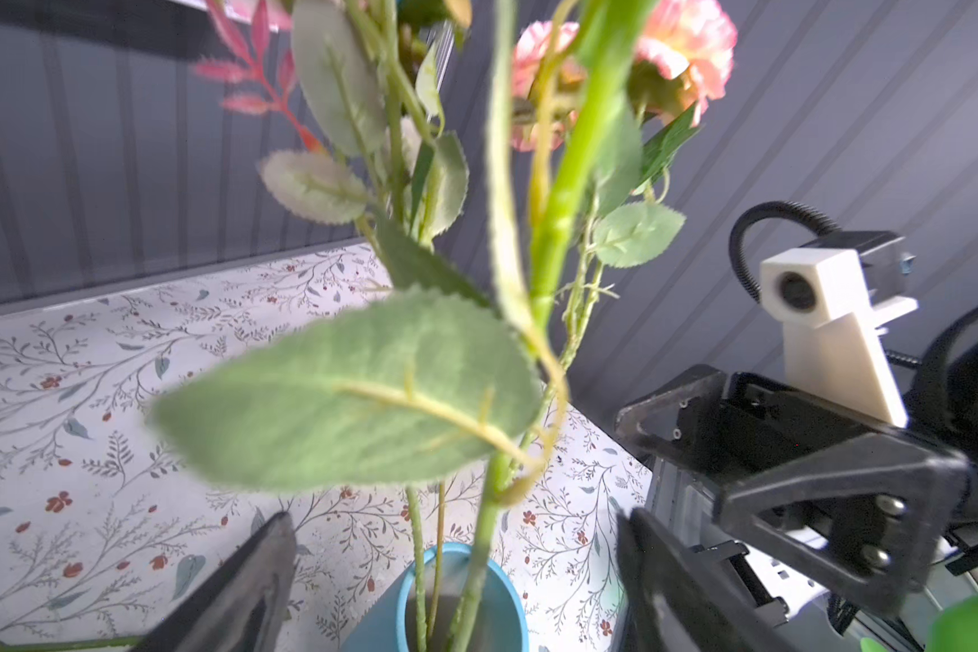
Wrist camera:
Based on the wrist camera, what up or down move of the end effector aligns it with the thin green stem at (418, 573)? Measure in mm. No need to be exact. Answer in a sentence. For the arm to point straight at the thin green stem at (418, 573), its up/down shift in the gripper's own frame is 103 mm down.
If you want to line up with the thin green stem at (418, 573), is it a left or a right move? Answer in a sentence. Aligning the TCP with the thin green stem at (418, 573) requires a shift to the left.
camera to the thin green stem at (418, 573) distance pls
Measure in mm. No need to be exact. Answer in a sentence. In camera coordinates, the thin green stem at (418, 573) has a depth of 187 mm.
